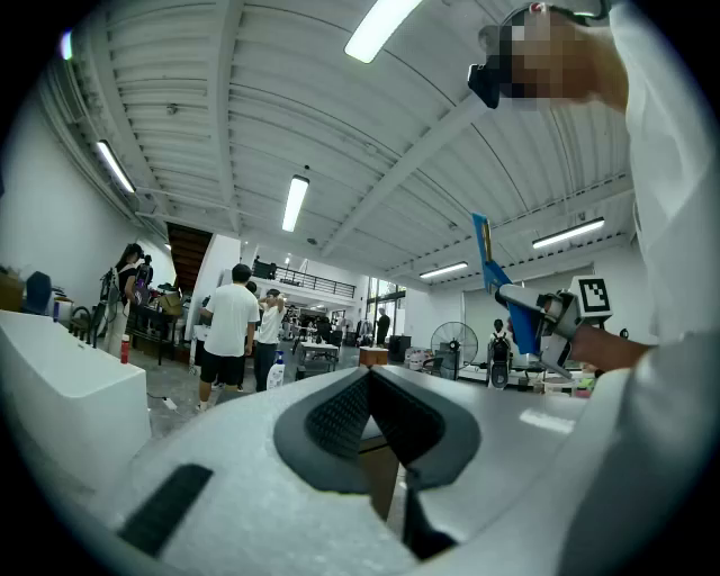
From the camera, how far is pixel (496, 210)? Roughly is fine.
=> 1.9 m
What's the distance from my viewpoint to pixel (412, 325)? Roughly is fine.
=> 5.4 m
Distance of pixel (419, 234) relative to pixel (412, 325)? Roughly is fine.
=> 3.4 m
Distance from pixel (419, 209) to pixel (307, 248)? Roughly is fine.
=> 2.6 m
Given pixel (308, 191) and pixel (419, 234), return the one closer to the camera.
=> pixel (308, 191)
